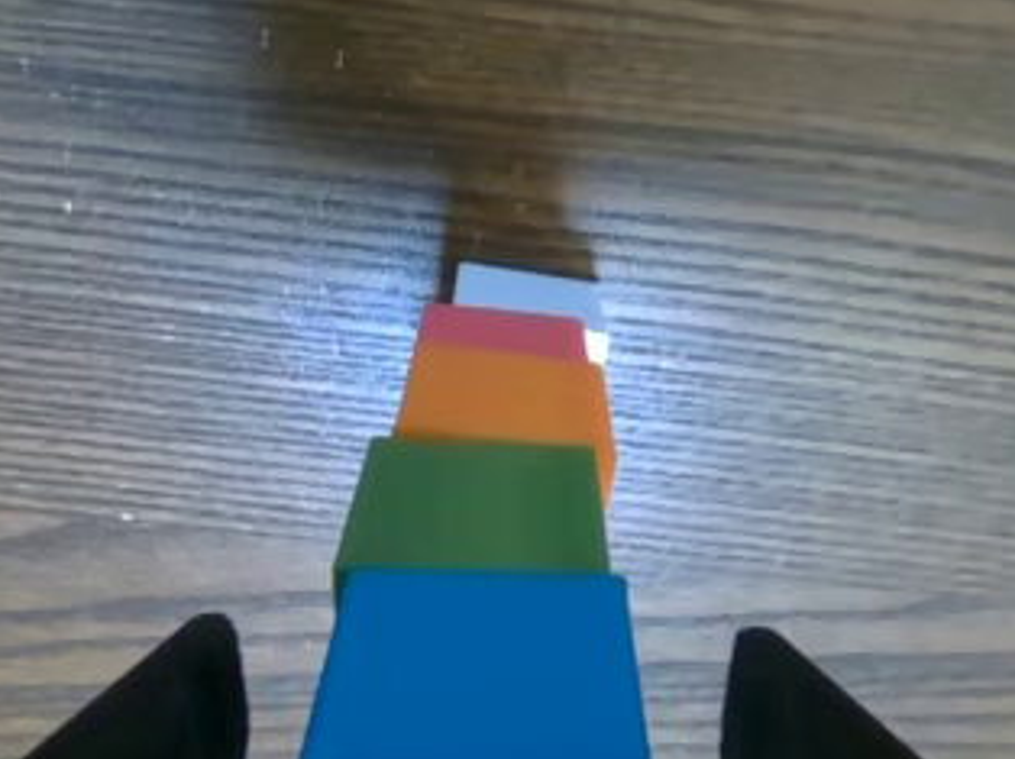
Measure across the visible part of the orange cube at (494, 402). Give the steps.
Actual size ≈ 2.5 cm
Endpoints: (407, 381), (608, 431)
Size in pixels = √((608 - 407)² + (431 - 381)²) = 207 px
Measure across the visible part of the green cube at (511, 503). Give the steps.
Actual size ≈ 2.5 cm
Endpoints: (351, 517), (599, 496)
Size in pixels = √((599 - 351)² + (517 - 496)²) = 249 px
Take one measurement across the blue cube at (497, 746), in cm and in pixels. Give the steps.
Actual size ≈ 2.4 cm
Endpoints: (305, 746), (644, 746)
Size in pixels = 644 - 305 = 339 px
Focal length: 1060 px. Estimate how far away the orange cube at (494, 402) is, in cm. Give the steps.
Distance from the camera = focal length · actual size / size in pixels = 1060 · 2.5 / 207 = 12.8 cm
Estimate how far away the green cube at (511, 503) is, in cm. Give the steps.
Distance from the camera = focal length · actual size / size in pixels = 1060 · 2.5 / 249 = 10.6 cm
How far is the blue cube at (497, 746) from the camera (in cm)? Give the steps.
Distance from the camera = focal length · actual size / size in pixels = 1060 · 2.4 / 339 = 7.5 cm
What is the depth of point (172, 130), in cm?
18.6
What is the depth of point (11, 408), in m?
0.21
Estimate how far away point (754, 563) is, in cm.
21.6
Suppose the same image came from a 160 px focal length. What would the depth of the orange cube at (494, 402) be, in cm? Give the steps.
Distance from the camera = focal length · actual size / size in pixels = 160 · 2.5 / 207 = 1.9 cm
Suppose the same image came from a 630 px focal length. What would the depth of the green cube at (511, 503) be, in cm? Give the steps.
Distance from the camera = focal length · actual size / size in pixels = 630 · 2.5 / 249 = 6.3 cm
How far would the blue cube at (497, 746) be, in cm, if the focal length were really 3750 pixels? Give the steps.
Distance from the camera = focal length · actual size / size in pixels = 3750 · 2.4 / 339 = 26.5 cm
